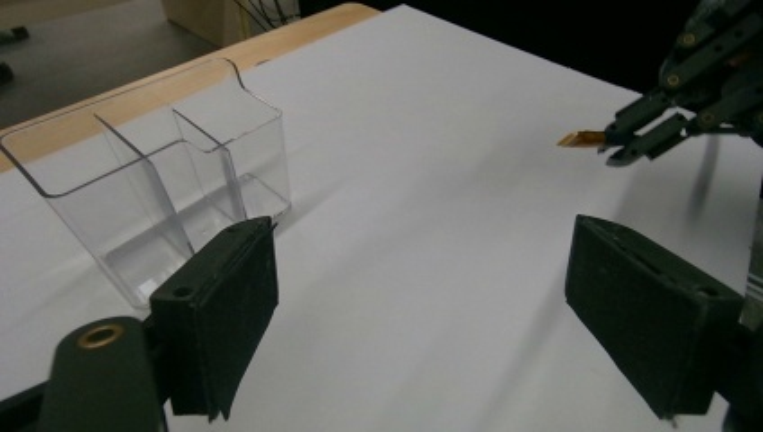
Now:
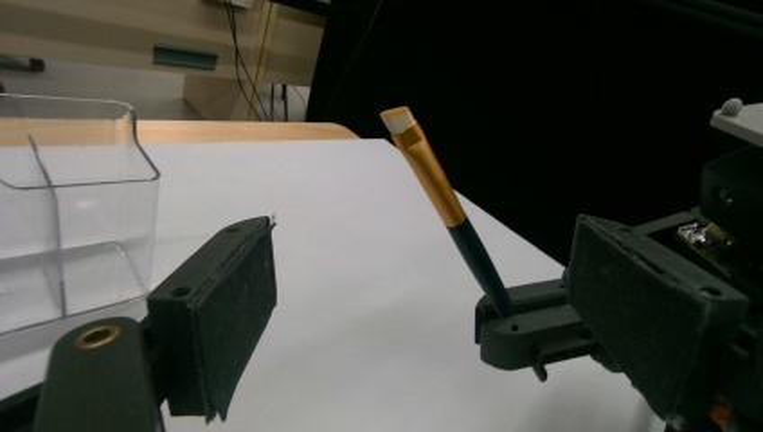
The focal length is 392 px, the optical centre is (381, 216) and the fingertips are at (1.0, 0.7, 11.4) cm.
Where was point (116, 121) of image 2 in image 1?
[222, 75]
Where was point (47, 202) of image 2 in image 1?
[225, 155]
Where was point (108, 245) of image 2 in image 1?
[244, 177]
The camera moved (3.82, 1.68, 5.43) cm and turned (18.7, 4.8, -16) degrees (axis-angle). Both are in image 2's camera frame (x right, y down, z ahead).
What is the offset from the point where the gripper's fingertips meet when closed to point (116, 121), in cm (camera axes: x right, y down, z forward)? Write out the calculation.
In image 1: (222, 75)
Lens distortion: small
Without the rotation = (222, 75) rotated by (-18.7, -4.8, 16) degrees = (223, 164)
Shift in x = 223 - 116 = 107 px
Pixels from centre = 223 - 381 = -158 px
Depth = (focal length × move right - pixels from centre × move ahead) / shift = (392 × 3.82 - (-158) × 5.43) / 107 = (1497.44 - (-857.94)) / 107 = 2355.38 / 107 = 22.0 cm
Right of the camera ≈ -15.1 cm
Down from the camera ≈ -5.4 cm
Offset = (right, down, depth) - fingertips = (-15.1, -5.4, 22.0) - (1.0, 0.7, 11.4) = (-16.1, -6.1, 10.6) cm
Is that point where the fingertips would close? no
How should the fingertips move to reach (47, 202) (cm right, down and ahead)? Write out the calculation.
In image 1: (225, 155)
Lens distortion: small
Without the rotation = (225, 155) rotated by (-18.7, -4.8, 16) degrees = (194, 236)
Shift in x = 194 - 47 = 147 px
Pixels from centre = 194 - 381 = -187 px
Depth = (focal length × move right - pixels from centre × move ahead) / shift = (392 × 3.82 - (-187) × 5.43) / 147 = (1497.44 - (-1015.41)) / 147 = 2512.85 / 147 = 17.1 cm
Right of the camera ≈ -14.8 cm
Down from the camera ≈ -0.6 cm
Offset = (right, down, depth) - fingertips = (-14.8, -0.6, 17.1) - (1.0, 0.7, 11.4) = (-15.8, -1.3, 5.7) cm
Is that point where the fingertips would close? no
